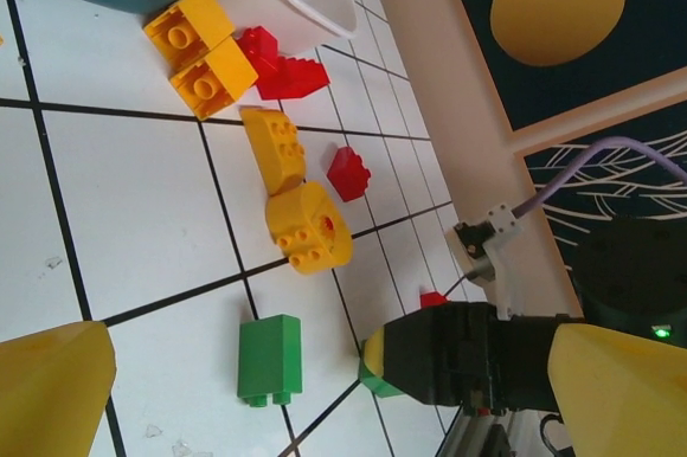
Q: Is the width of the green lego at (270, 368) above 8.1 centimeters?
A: no
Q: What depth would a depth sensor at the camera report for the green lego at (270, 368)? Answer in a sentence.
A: I'd say 24 centimeters.
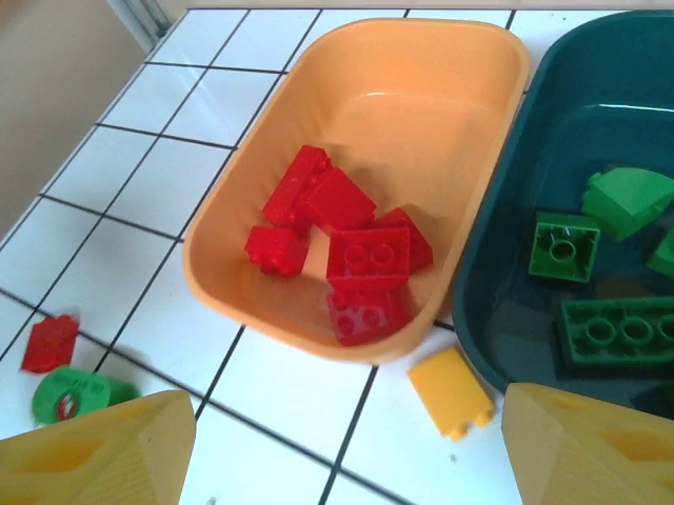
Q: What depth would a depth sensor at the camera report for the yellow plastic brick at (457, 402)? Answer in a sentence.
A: I'd say 22 centimeters.
